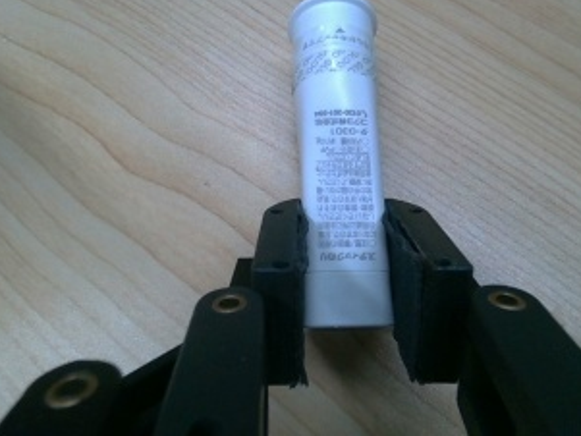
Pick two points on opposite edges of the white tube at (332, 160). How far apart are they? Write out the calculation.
Real span ≈ 1.6 cm
Endpoints: (301, 162), (378, 158)
Apparent span = sqrt((378 - 301)^2 + (162 - 158)^2) = 77 px
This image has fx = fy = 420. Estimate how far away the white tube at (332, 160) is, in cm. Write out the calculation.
Distance from the camera = focal length * real span / apparent span = 420 * 1.6 / 77 = 8.7 cm
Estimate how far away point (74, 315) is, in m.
0.107
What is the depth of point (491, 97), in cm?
13.3
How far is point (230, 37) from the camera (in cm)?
14.2
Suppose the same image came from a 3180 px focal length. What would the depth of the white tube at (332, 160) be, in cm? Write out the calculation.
Distance from the camera = focal length * real span / apparent span = 3180 * 1.6 / 77 = 66.1 cm
